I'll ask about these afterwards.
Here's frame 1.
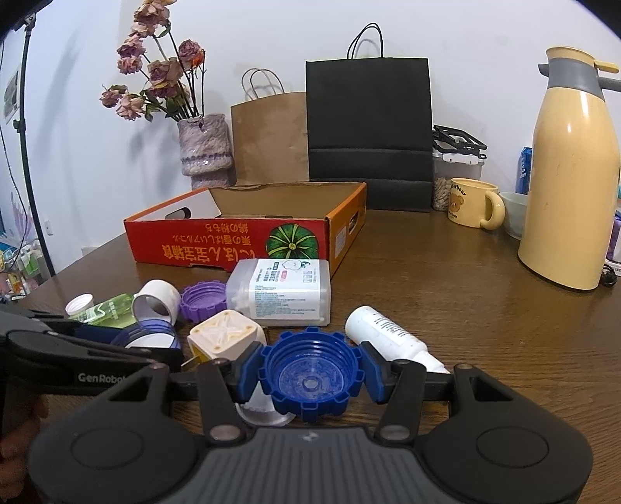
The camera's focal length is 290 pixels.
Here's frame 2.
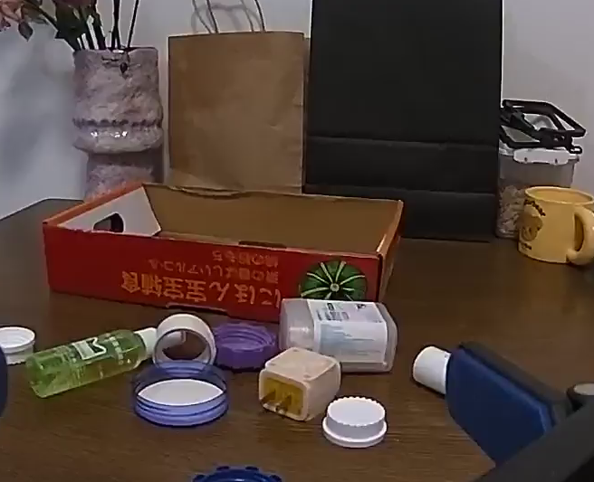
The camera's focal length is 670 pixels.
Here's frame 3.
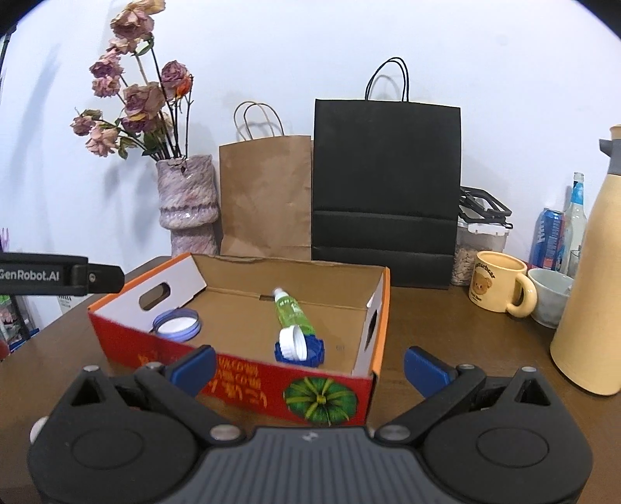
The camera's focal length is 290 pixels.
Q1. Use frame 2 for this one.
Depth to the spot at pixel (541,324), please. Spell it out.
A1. Sixty-one centimetres

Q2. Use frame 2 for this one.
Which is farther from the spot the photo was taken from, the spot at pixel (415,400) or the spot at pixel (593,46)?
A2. The spot at pixel (593,46)

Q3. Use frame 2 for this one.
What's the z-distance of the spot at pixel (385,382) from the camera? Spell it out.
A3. Fifty centimetres

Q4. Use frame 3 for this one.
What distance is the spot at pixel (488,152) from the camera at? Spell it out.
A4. Forty-eight centimetres

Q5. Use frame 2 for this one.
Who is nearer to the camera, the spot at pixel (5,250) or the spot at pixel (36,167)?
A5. The spot at pixel (5,250)

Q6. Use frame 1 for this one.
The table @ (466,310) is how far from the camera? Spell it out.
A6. Twenty-five centimetres

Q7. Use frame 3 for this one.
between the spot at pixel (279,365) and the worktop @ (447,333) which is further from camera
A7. The worktop @ (447,333)

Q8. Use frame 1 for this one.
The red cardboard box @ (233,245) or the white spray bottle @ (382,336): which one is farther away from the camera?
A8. The red cardboard box

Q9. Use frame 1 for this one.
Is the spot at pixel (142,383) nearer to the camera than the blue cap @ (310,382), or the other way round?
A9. The spot at pixel (142,383)

